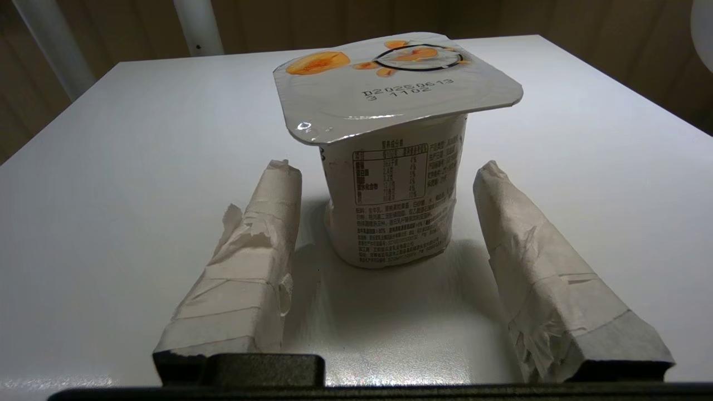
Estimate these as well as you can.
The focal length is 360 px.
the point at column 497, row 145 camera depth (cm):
27.7
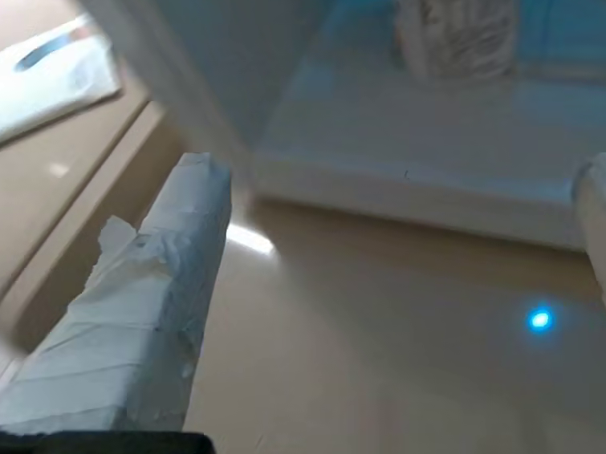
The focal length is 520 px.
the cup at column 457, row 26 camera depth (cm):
19.8
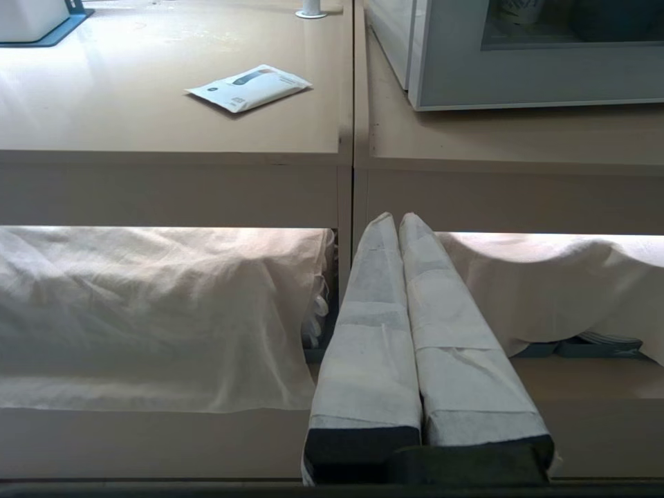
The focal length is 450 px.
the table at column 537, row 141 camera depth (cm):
48.8
